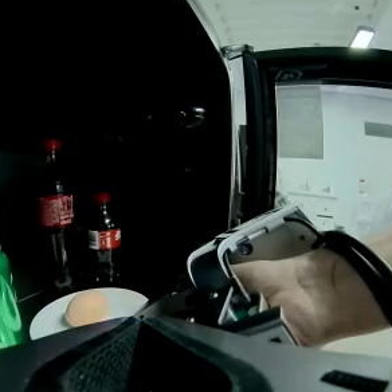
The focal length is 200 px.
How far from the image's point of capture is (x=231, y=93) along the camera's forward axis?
0.30 meters

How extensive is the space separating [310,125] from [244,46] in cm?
427.8

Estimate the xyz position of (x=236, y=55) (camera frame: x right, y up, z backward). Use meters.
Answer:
(0.071, 0.212, -0.291)

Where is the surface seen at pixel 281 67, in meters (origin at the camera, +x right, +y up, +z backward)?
(0.130, 0.184, -0.278)

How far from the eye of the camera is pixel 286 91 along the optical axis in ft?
12.78

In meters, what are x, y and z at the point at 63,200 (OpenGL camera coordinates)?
(-0.185, -0.003, -0.248)

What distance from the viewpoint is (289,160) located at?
3957 mm

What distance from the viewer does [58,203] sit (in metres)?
0.24

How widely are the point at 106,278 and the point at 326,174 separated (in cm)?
437.8

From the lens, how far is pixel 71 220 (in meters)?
0.27

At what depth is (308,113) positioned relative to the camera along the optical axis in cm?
381.0

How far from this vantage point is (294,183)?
12.941 feet

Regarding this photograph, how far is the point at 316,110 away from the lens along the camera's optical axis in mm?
3769

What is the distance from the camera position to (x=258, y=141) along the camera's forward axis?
0.30 metres
